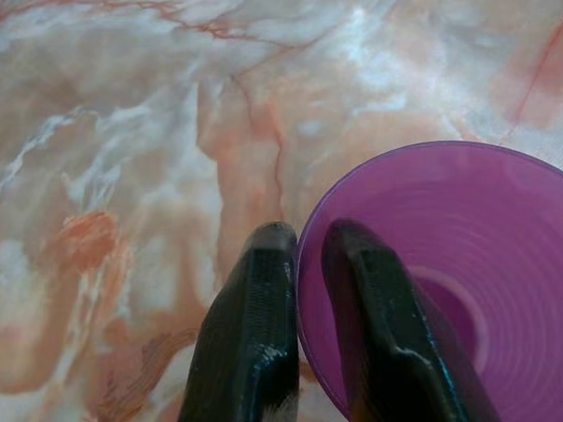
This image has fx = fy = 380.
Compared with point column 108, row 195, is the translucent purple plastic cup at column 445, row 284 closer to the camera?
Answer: yep
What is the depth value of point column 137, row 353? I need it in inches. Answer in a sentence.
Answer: Point column 137, row 353 sits 6.9 in from the camera.
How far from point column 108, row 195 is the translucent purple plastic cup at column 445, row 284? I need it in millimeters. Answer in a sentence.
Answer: The translucent purple plastic cup at column 445, row 284 and point column 108, row 195 sit about 187 mm from each other.
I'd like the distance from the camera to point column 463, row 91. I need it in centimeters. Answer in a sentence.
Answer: The distance between the lens and point column 463, row 91 is 19.6 cm.
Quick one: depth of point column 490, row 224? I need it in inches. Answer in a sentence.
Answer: The estimated depth of point column 490, row 224 from the camera is 5.0 in.
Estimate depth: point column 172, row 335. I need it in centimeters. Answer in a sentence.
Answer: The distance from the camera to point column 172, row 335 is 17.5 cm.
